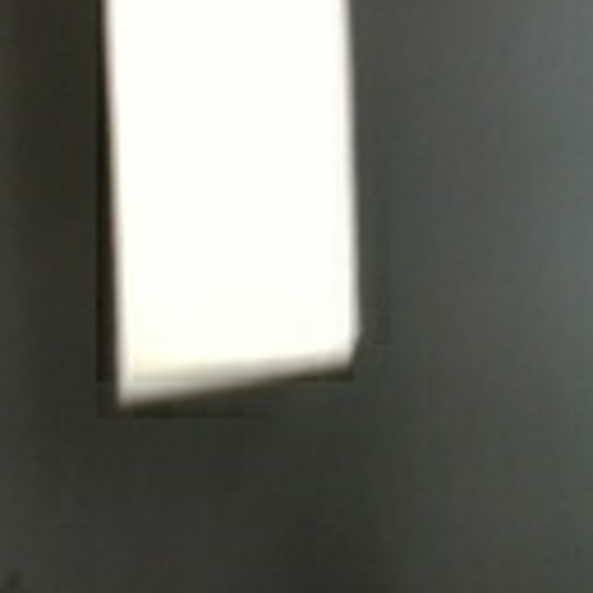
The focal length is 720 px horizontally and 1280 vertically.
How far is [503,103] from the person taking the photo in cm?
14.4

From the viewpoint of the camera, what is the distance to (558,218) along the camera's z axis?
144 mm

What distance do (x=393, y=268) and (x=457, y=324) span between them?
0.014 m

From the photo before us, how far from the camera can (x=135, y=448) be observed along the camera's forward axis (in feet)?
0.472

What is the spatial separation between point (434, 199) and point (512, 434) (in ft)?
0.099

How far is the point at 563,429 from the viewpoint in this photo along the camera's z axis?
14.4 cm

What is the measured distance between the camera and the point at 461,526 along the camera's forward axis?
14.4 cm

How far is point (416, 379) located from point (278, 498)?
3.0 cm

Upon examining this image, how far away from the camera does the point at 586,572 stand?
145 millimetres

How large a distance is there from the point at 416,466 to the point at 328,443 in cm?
1.7

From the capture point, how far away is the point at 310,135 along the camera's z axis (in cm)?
11.7

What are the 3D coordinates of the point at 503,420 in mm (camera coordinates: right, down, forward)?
(41, 14, 144)

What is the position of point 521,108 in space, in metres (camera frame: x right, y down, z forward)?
(0.045, -0.021, 0.144)

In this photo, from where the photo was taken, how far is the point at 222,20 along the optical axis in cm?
11.8

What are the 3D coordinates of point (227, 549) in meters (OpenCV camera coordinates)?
(-0.014, 0.028, 0.144)

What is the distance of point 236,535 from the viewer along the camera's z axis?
144 mm

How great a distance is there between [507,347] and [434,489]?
0.021 m

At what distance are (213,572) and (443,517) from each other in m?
0.046
